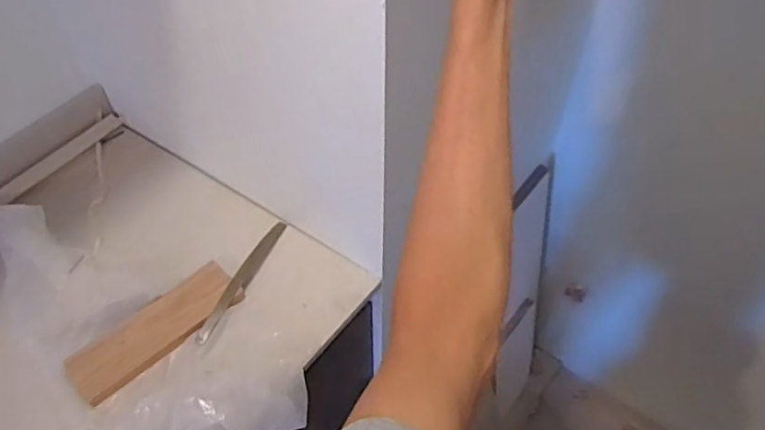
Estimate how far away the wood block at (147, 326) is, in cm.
76.8
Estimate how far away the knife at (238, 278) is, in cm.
82.6
